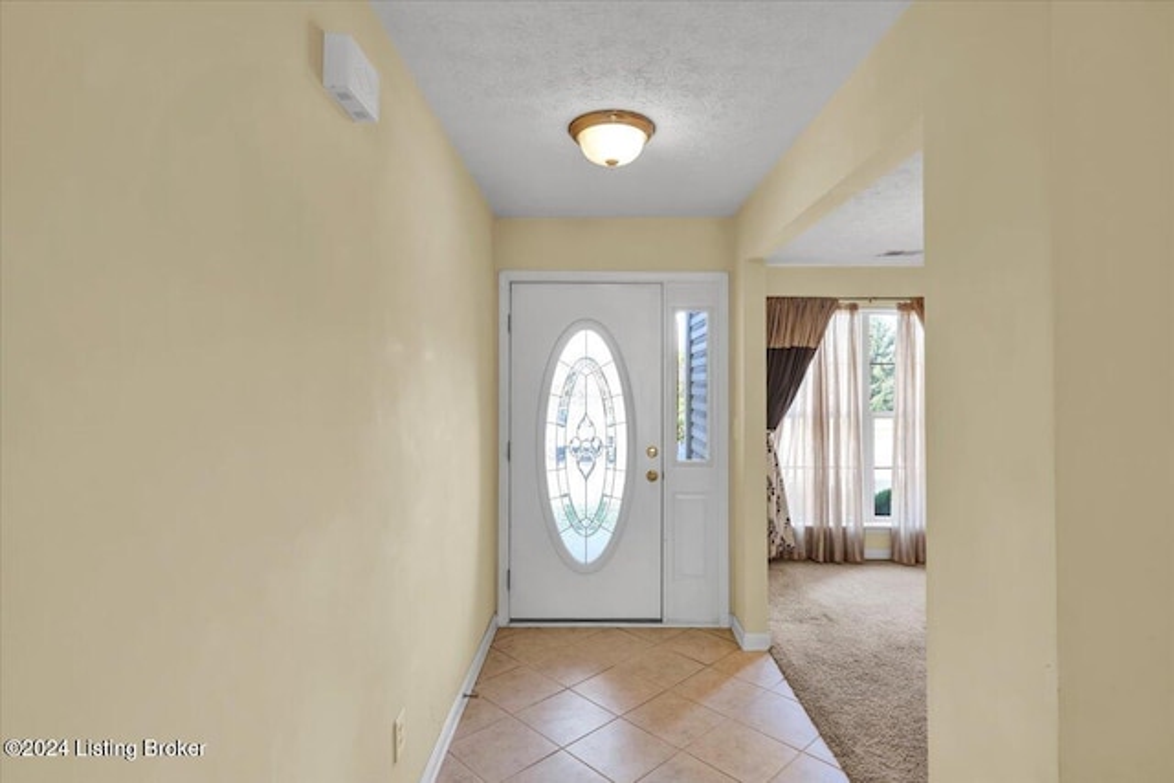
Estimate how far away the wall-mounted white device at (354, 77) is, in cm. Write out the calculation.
Opposite edges: (351, 35), (351, 118)
Physical size ~ 18.7 cm
Size in the image = 118 - 35 = 83 px
Focal length ~ 600 px
Distance = focal length * physical size / size in the image = 600 * 18.7 / 83 = 135.2 cm
